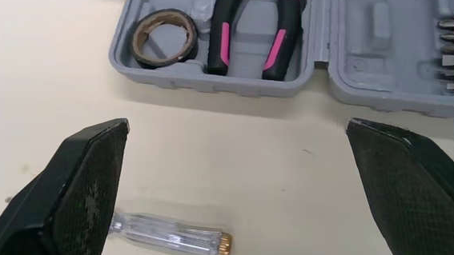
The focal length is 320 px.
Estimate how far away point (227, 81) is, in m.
0.172
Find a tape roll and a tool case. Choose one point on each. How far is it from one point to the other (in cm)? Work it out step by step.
Tape roll: pixel (173, 17), depth ≈ 20.3 cm
Tool case: pixel (375, 1), depth ≈ 19.0 cm
Difference in the image plane ≈ 12.5 cm
Depth difference = 20.3 - 19.0 = 1.3 cm
Distance = √(difference in the image plane² + depth difference²) = √(12.5² + 1.3²) = 12.6 cm
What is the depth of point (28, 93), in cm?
20.8
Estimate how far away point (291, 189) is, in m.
0.162
